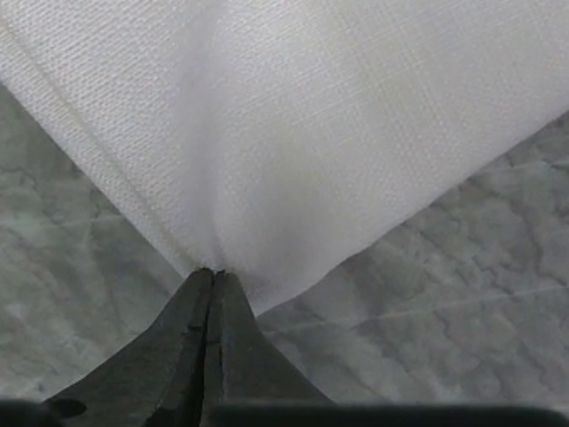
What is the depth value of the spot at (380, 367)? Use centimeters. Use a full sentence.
The distance between the lens and the spot at (380, 367) is 17.4 cm.

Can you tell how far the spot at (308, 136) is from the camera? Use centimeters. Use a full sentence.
Relative to the camera, the spot at (308, 136) sits at a depth of 13.5 cm.

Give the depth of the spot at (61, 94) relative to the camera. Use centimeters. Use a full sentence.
The z-distance from the camera to the spot at (61, 94) is 12.6 cm.

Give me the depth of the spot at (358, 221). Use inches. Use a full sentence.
The distance from the camera to the spot at (358, 221) is 5.7 in.

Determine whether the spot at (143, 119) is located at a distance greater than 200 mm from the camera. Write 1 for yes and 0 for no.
0

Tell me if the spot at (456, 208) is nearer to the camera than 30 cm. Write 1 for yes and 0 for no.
1

